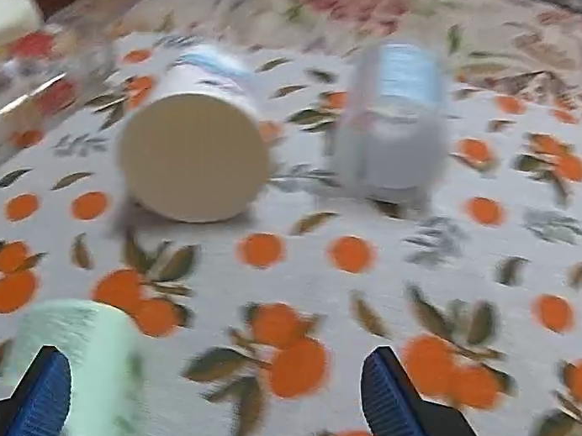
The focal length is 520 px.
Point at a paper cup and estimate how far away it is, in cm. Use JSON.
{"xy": [193, 147], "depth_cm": 23.0}
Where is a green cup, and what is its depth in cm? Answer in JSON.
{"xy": [84, 382], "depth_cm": 13.9}
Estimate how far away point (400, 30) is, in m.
0.980
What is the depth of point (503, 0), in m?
1.105
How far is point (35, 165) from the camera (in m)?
0.305
